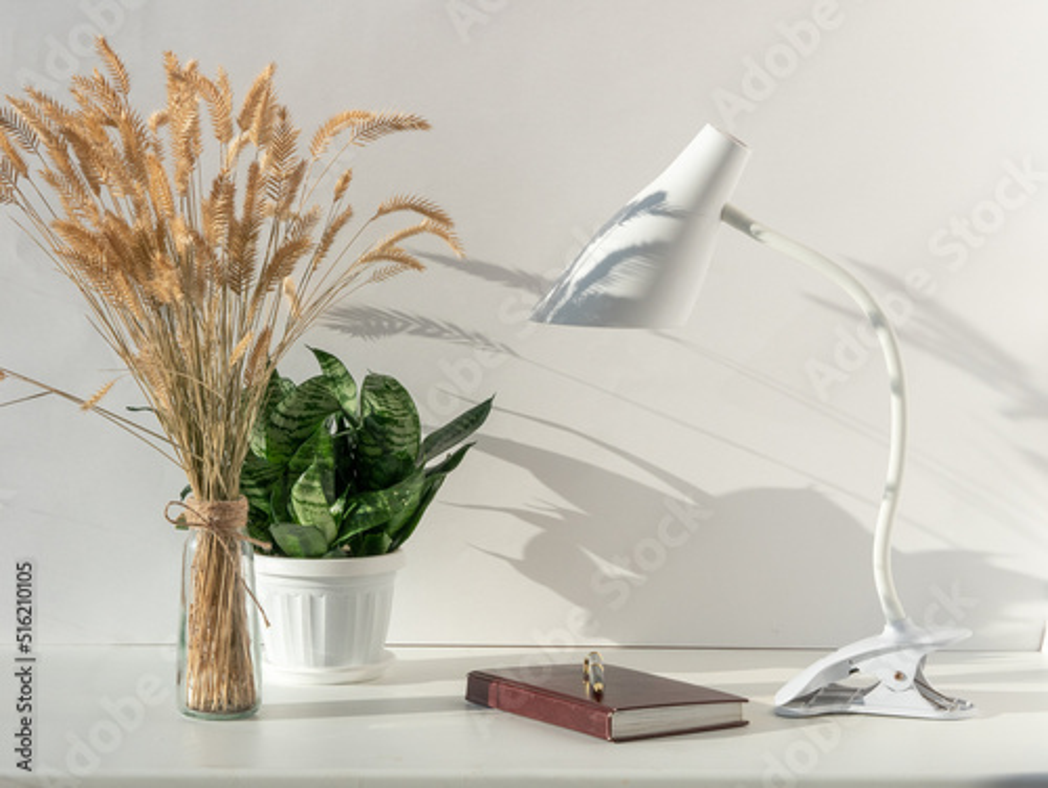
distance camera the glass vase
(in meters)
1.25 meters
distance camera the red notebook
(in meters)
1.21 meters
distance camera the white desk lamp
(in meters)
1.23 meters
distance camera the white ceramic pot
(in meters)
1.34 meters
